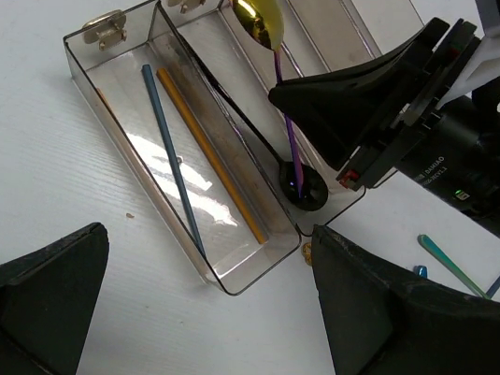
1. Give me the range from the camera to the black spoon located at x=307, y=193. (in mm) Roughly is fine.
Estimated at 351 mm.
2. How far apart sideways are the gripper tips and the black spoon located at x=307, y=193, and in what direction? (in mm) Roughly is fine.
Maybe 87 mm to the right.
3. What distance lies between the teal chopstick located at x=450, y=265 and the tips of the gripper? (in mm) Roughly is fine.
It measures 381 mm.
